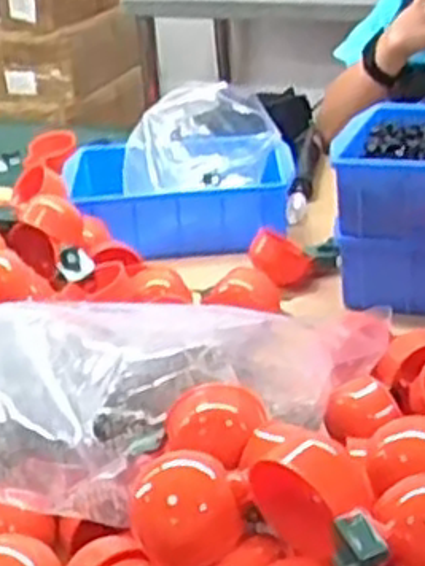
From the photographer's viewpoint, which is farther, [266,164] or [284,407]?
[266,164]

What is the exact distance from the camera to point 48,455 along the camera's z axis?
67.6 centimetres

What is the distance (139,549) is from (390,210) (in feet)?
1.51

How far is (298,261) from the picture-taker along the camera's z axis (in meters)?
1.00

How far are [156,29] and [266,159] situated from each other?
1416 mm

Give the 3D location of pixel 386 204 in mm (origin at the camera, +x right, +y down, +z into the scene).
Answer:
(154, -69, 897)

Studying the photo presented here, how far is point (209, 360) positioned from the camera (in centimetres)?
63.8

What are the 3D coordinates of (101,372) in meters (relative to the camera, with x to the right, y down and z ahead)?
(-0.073, 0.059, 0.653)

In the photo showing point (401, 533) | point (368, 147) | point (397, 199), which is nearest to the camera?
point (401, 533)

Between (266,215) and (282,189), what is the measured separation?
3.3 centimetres

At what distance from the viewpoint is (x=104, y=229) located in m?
1.07

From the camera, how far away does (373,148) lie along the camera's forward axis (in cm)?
98.8

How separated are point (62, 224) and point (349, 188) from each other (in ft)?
0.92

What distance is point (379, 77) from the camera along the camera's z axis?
3.991 ft

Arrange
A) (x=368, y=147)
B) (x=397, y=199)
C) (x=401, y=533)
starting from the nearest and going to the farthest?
(x=401, y=533) → (x=397, y=199) → (x=368, y=147)

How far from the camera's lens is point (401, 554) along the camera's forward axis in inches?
18.74

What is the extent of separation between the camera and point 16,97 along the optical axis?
2633mm

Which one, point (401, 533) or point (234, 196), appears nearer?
point (401, 533)

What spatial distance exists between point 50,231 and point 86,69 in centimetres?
173.8

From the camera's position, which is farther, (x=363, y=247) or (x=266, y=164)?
(x=266, y=164)

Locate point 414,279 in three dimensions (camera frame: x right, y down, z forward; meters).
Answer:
(0.183, -0.003, 0.904)

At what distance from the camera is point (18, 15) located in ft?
8.59

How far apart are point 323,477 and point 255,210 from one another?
63.1cm
